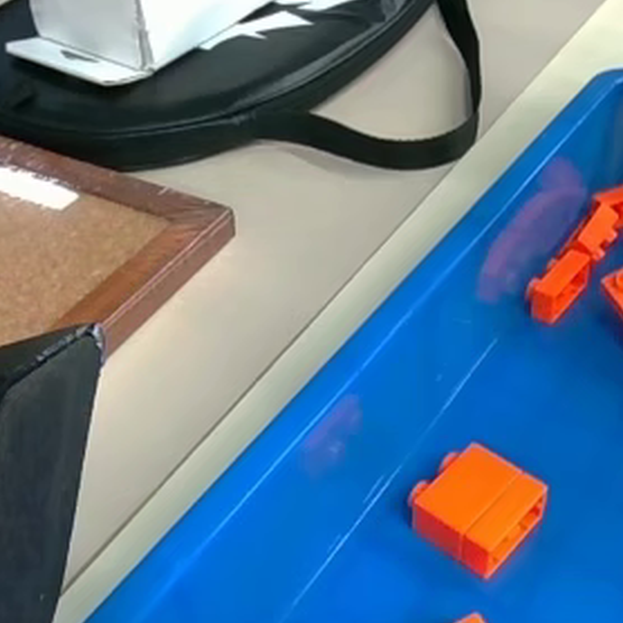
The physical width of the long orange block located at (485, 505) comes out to 2.9cm.
